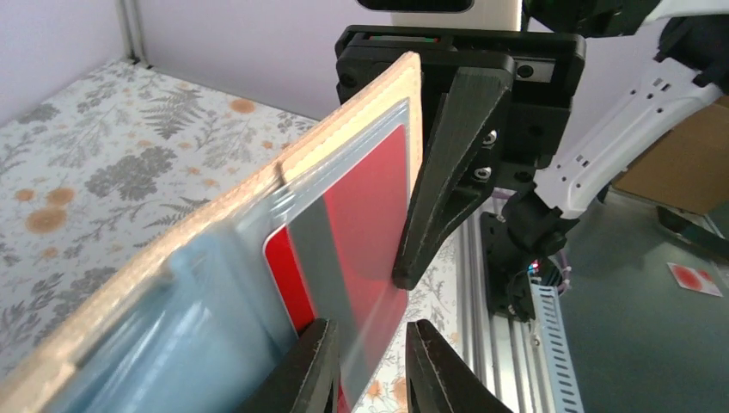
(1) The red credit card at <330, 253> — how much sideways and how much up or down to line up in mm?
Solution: left: 11 millimetres / up: 23 millimetres
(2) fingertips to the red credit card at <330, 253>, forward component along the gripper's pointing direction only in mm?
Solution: 5 millimetres
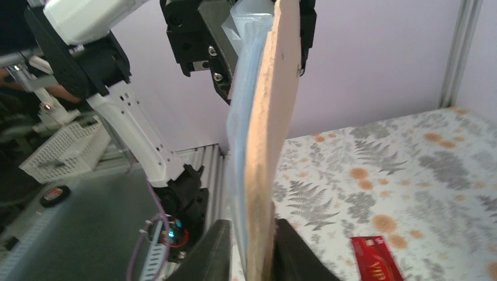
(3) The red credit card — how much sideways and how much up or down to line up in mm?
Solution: right: 207 millimetres / down: 296 millimetres
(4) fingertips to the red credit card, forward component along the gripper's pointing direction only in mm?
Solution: 217 millimetres
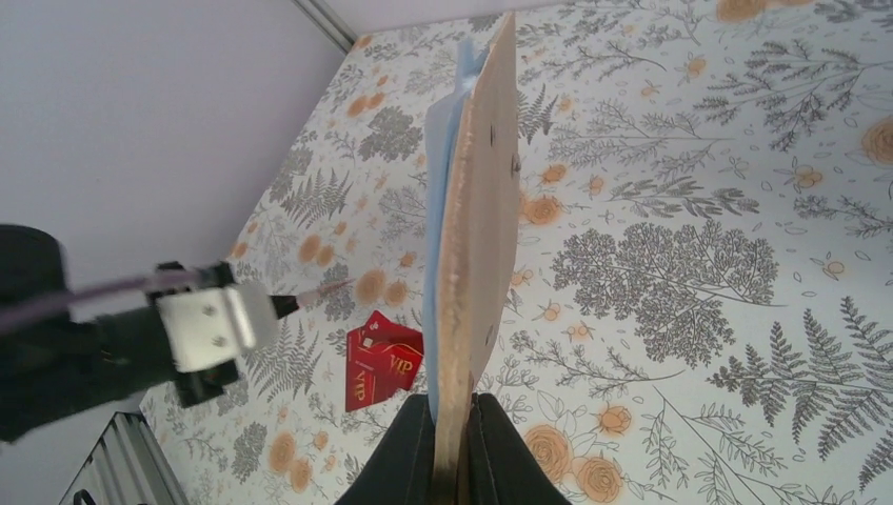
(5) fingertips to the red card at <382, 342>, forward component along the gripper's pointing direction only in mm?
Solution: 296 millimetres
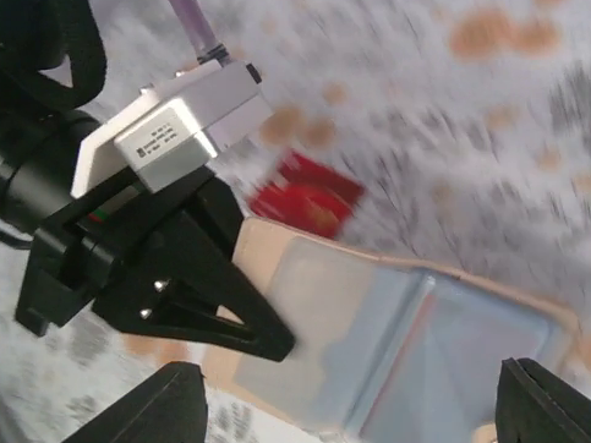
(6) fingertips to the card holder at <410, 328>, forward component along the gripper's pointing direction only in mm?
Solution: 114 millimetres
